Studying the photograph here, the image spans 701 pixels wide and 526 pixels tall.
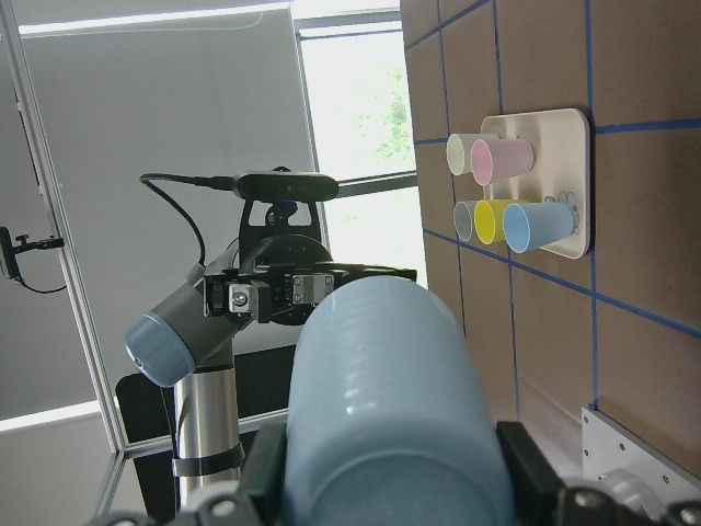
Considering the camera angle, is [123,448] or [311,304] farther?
[123,448]

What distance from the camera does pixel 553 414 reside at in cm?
92.9

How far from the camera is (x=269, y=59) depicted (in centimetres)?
232.6

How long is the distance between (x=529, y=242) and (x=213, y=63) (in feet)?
6.435

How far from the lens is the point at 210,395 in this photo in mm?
592

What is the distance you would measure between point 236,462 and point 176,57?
207.3 centimetres

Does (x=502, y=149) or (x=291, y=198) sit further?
(x=502, y=149)

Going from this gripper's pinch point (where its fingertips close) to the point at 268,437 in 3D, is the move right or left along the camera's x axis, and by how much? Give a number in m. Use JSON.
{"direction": "left", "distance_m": 0.036}

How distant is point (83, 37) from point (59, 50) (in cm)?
11.4

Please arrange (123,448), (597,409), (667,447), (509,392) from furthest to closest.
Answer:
(123,448)
(509,392)
(597,409)
(667,447)

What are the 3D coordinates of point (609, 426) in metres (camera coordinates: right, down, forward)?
(0.380, 0.251, 0.760)

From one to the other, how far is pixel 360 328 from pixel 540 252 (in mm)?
795

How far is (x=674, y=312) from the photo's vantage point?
0.611 metres

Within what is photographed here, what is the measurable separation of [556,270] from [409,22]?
0.776 metres

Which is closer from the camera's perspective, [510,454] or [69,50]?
[510,454]

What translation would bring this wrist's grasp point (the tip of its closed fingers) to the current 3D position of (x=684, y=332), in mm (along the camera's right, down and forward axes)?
(379, 27, 442)

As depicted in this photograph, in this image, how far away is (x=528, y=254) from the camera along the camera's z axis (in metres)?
0.917

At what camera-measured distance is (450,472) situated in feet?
0.354

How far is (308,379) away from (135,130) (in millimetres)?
2413

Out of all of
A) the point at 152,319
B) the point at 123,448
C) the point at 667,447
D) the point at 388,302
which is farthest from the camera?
the point at 123,448

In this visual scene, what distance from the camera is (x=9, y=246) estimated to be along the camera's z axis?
1.187 metres

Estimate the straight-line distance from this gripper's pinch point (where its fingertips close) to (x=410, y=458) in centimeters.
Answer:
5.5

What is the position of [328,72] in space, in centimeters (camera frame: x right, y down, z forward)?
(-14.6, -94.9, 257.0)

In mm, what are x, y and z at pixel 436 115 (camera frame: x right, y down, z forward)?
(189, -342, 1200)

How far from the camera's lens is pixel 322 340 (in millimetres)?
151

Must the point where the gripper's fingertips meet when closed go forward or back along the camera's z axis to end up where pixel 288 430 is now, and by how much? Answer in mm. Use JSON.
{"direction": "back", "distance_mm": 21}

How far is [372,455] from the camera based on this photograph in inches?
4.27
